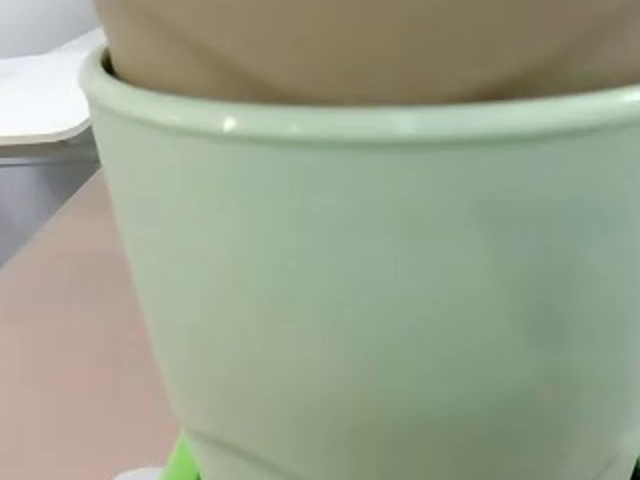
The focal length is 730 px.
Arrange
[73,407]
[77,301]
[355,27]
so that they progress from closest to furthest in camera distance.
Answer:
[355,27], [73,407], [77,301]

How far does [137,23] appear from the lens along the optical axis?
0.203 feet

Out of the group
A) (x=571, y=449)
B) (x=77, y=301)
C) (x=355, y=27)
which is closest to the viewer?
(x=355, y=27)

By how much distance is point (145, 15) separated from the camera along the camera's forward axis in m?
0.06

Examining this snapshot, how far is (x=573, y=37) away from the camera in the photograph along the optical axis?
0.05 m

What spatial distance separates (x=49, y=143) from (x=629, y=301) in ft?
3.63

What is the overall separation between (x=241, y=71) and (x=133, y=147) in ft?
0.04

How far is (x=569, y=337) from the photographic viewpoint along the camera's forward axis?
0.219ft

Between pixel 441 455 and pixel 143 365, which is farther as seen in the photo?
pixel 143 365

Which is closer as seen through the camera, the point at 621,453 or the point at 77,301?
the point at 621,453

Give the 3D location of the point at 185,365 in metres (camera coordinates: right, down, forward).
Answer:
(-0.015, 0.014, 0.080)

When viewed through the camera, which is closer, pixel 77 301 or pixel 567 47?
pixel 567 47

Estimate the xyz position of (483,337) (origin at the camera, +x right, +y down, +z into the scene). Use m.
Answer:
(0.015, 0.009, 0.065)

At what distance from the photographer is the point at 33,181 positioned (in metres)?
2.06

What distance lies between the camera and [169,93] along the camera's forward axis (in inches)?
2.53

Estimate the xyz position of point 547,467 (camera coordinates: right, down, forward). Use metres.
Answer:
(0.025, 0.026, 0.077)

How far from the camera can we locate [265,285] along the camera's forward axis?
6.5cm

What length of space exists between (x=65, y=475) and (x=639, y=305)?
415 millimetres

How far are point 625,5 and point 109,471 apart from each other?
16.75 inches

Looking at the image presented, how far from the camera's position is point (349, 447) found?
74 millimetres

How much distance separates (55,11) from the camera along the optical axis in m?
2.31

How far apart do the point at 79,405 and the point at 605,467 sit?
44.5 cm
